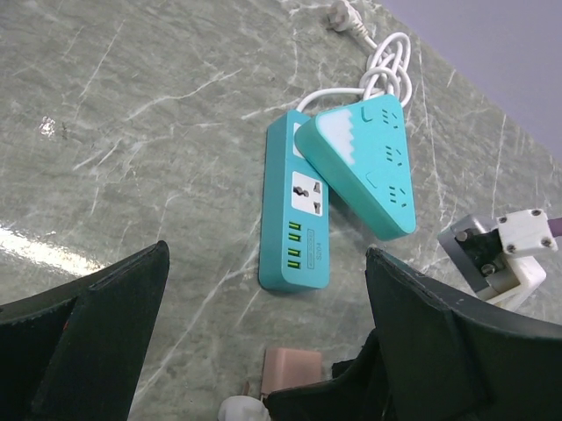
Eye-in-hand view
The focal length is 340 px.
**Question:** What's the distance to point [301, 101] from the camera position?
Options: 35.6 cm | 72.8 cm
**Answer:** 35.6 cm

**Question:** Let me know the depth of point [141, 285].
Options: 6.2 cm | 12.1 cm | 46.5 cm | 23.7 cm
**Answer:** 12.1 cm

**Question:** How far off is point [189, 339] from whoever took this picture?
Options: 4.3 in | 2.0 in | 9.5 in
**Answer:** 9.5 in

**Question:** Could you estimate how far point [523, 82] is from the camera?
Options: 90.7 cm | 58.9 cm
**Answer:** 58.9 cm

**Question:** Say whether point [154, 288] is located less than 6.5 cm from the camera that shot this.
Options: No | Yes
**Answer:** No

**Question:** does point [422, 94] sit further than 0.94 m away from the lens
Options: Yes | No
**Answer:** No

